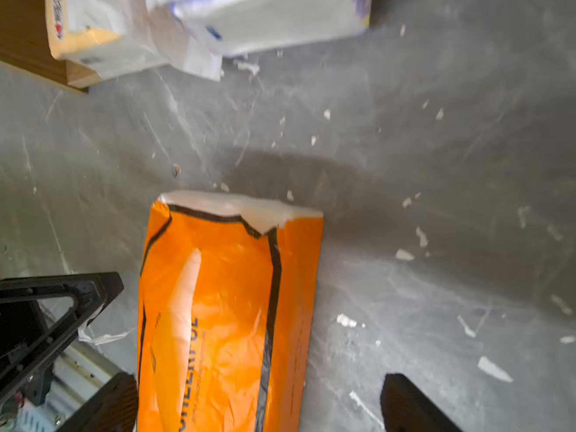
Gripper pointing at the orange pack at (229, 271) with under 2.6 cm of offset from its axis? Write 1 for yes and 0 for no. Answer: 1
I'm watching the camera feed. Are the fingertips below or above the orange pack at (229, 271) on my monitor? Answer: below
